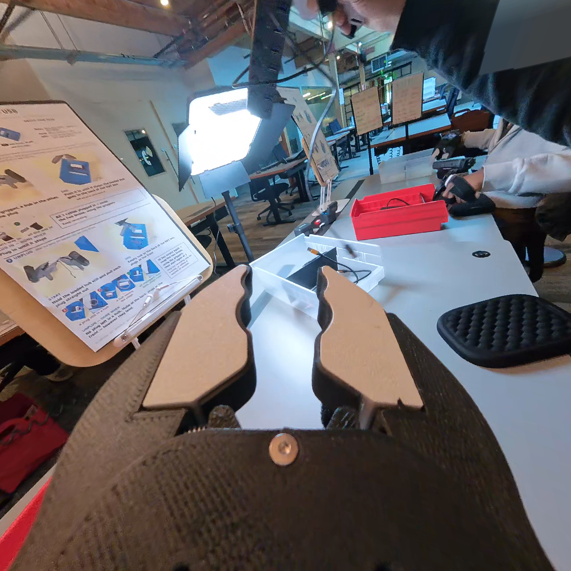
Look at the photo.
what is distance of pixel x=436, y=240 to the camera
1. 0.28 m
2. 0.18 m
3. 0.45 m
4. 0.70 m

4

quick q: pixel x=487, y=345 under 0.7 m from the cam?
1. No
2. Yes

2

Pixel x=144, y=17 vs pixel x=349, y=539, which is nearer the lens?
1. pixel x=349, y=539
2. pixel x=144, y=17

1

Depth difference? pixel x=170, y=80 vs. pixel x=13, y=43.
1. 1.80 m
2. 1.04 m

1

